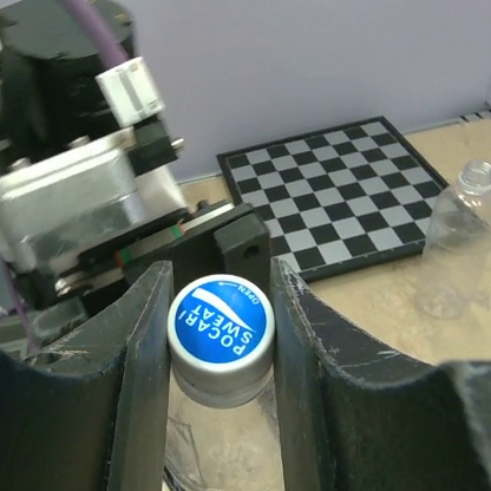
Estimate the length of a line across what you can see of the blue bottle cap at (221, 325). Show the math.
Physical size ~ 3.3 cm
Edges: (221, 275), (221, 406)
Size in the image = 406 - 275 = 131 px
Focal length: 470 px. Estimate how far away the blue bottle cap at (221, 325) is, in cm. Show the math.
Distance from the camera = focal length * physical size / size in the image = 470 * 3.3 / 131 = 11.8 cm
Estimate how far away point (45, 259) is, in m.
0.13
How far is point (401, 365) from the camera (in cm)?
6.9
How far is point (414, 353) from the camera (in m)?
0.52
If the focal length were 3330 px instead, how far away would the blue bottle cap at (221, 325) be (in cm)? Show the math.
Distance from the camera = focal length * physical size / size in the image = 3330 * 3.3 / 131 = 83.9 cm
